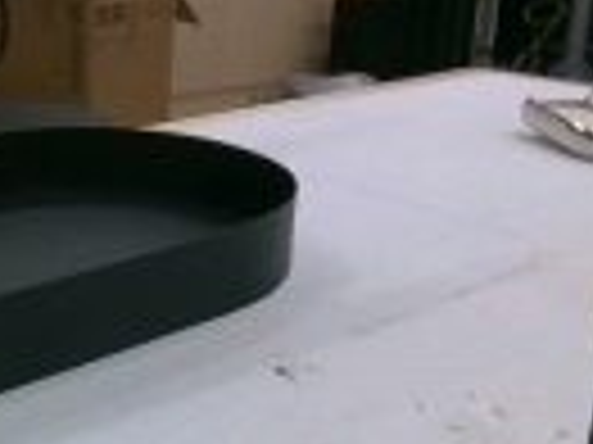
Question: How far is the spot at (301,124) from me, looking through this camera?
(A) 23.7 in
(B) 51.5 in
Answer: A

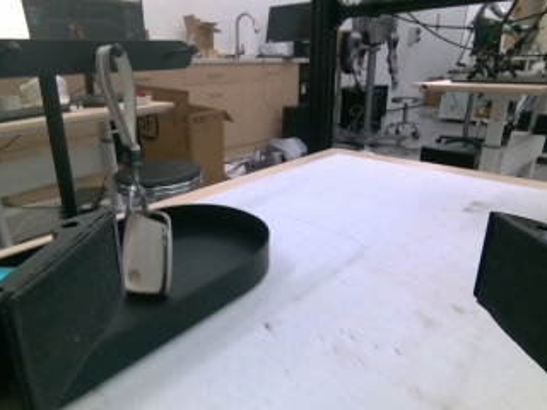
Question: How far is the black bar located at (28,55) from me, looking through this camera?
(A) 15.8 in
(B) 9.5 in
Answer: B

